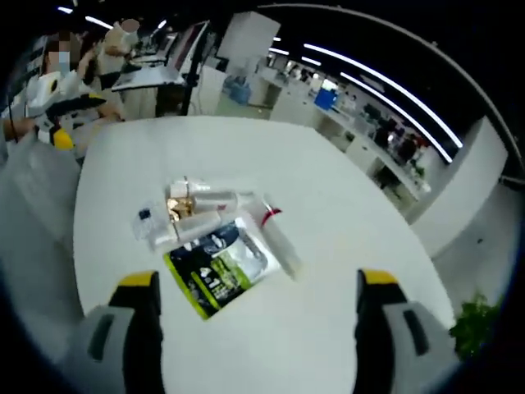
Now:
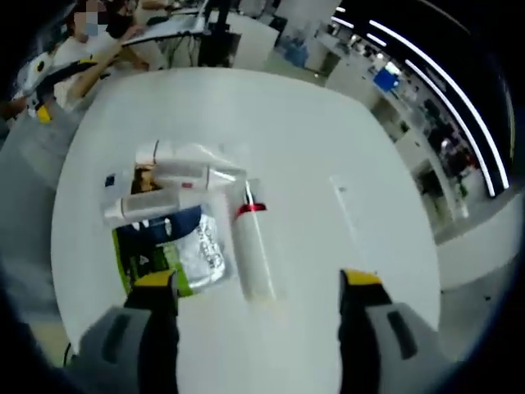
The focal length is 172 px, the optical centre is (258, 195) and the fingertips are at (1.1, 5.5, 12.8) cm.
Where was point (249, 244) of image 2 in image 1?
[279, 239]
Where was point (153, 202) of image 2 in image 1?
[201, 222]
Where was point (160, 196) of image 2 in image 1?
[204, 217]
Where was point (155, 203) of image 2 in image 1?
[203, 223]
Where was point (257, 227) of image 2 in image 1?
[279, 227]
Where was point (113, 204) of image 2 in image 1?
[165, 230]
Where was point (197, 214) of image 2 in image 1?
[235, 227]
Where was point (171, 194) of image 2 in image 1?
[212, 215]
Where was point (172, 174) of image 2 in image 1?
[208, 200]
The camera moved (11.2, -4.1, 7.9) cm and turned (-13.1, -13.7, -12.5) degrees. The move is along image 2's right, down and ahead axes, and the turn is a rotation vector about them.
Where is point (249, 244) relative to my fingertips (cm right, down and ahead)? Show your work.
Same point in image 1: (279, 239)
Lens distortion: small
Corrected for the turn = (279, 239) rotated by (13.1, 13.7, 12.5) degrees = (315, 208)
Parallax in x = 315 - 249 = 66 px
Pixels from centre = 315 - 258 = 57 px
Depth = (focal length * move right - pixels from centre * move ahead) / parallax = (172 * 11.2 - 57 * 7.9) / 66 = (1926.4 - 450.3) / 66 = 1476.1 / 66 = 22.4 cm
Right of the camera: about -1.2 cm
Down from the camera: about 6.6 cm
Offset = (right, down, depth) - fingertips = (-1.2, 6.6, 22.4) - (1.1, 5.5, 12.8) = (-2.3, 1.1, 9.6) cm
Would closing now pinch that exact spot? no
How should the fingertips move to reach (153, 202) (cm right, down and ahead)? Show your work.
Same point in image 1: (201, 222)
Lens distortion: too large to triangulate
Depth by eye: about 19.1 cm
Right of the camera: about -13.4 cm
Down from the camera: about 0.9 cm
Offset = (right, down, depth) - fingertips = (-13.4, 0.9, 19.1) - (1.1, 5.5, 12.8) = (-14.5, -4.6, 6.3) cm
Would closing now pinch that exact spot? no
